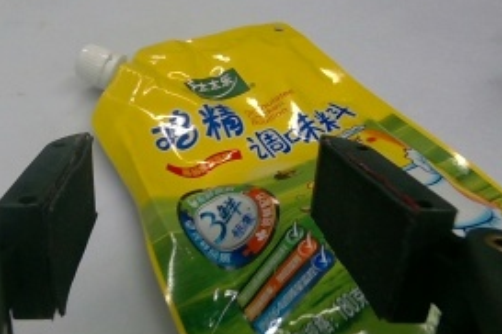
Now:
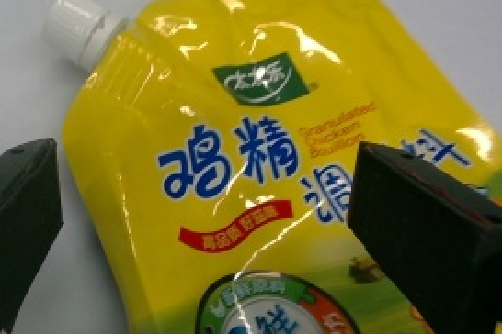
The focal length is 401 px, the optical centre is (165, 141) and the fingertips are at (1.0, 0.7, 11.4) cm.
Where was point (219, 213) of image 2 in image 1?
[192, 157]
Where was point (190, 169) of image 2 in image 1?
[171, 134]
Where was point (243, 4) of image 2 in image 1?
[203, 44]
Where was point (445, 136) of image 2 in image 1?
[343, 104]
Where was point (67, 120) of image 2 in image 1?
[93, 114]
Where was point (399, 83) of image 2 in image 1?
[312, 78]
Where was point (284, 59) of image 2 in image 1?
[231, 72]
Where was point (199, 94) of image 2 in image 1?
[175, 94]
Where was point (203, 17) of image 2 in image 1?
[175, 53]
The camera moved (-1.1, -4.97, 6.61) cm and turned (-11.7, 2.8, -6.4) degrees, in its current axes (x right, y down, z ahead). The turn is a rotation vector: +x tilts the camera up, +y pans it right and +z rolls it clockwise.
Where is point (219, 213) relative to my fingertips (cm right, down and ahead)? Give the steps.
In image 1: (192, 157)
Lens distortion: small
Corrected for the turn = (192, 157) rotated by (11.7, -2.8, 6.4) degrees = (175, 77)
Parallax in y = 77 - 213 = -136 px
Pixels from centre = 77 - 141 = -64 px
Depth = (focal length * move down - pixels from centre * move ahead) / parallax = (401 * (-4.97) - (-64) * 6.61) / (-136) = (-1992.97 - (-423.04)) / (-136) = -1569.93 / (-136) = 11.5 cm
Right of the camera = (x - centre x) * depth / focal length = (219 - 165) * 11.5 / 401 = 1.5 cm
Down from the camera = (y - centre y) * depth / focal length = (213 - 141) * 11.5 / 401 = 2.1 cm
From the fingertips = (right, down, depth) - fingertips = (1.5, 2.1, 11.5) - (1.0, 0.7, 11.4) = (0.5, 1.4, 0.1) cm
Between the fingers? maybe
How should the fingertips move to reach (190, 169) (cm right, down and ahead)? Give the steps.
In image 1: (171, 134)
Lens distortion: small
Corrected for the turn = (171, 134) rotated by (11.7, -2.8, 6.4) degrees = (157, 50)
Parallax in y = 50 - 169 = -119 px
Pixels from centre = 50 - 141 = -91 px
Depth = (focal length * move down - pixels from centre * move ahead) / parallax = (401 * (-4.97) - (-91) * 6.61) / (-119) = (-1992.97 - (-601.51)) / (-119) = -1391.46 / (-119) = 11.7 cm
Right of the camera = (x - centre x) * depth / focal length = (190 - 165) * 11.7 / 401 = 0.7 cm
Down from the camera = (y - centre y) * depth / focal length = (169 - 141) * 11.7 / 401 = 0.8 cm
From the fingertips = (right, down, depth) - fingertips = (0.7, 0.8, 11.7) - (1.0, 0.7, 11.4) = (-0.3, 0.1, 0.3) cm
Between the fingers? yes
